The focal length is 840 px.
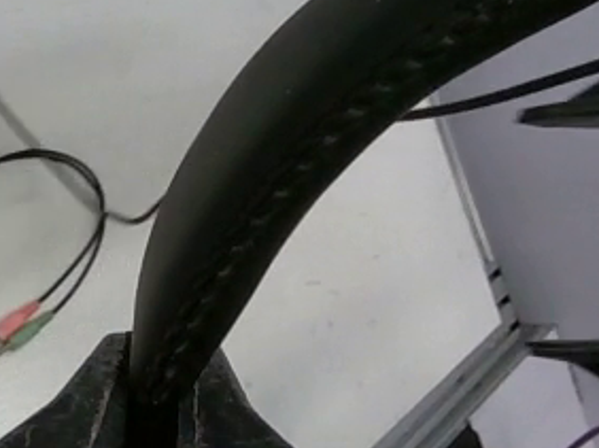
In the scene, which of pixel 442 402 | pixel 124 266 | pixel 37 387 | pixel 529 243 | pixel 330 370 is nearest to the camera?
pixel 37 387

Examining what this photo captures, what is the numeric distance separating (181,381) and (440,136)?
72.5 cm

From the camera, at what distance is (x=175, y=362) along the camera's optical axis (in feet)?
0.347

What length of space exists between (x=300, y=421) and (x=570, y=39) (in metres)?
0.424

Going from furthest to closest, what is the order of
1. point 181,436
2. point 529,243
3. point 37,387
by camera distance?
point 529,243 > point 37,387 > point 181,436

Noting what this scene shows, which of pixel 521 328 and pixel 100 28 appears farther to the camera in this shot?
pixel 521 328

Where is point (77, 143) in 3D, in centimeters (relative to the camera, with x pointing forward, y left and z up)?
(50.3, 13.6, 4.9)

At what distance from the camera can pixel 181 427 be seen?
99mm

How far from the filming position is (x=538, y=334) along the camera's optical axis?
881 mm

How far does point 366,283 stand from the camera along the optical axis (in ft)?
2.267

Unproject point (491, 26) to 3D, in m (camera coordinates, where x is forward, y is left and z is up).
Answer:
(0.093, -0.020, 0.021)

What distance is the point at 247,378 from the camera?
57.8 cm

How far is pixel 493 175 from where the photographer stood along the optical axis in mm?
867

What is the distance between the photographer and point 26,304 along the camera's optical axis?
45.8 cm

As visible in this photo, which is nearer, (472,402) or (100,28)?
(100,28)

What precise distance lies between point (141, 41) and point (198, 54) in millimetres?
51

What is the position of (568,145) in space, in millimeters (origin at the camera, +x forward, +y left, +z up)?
(816, -247, 72)

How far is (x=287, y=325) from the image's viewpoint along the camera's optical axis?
61.6cm

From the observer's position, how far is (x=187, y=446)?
0.091 metres

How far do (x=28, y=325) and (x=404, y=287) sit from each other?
14.31 inches

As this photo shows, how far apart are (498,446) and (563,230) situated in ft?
0.723

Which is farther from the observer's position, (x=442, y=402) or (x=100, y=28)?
(x=442, y=402)

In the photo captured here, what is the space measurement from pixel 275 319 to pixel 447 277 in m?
0.229
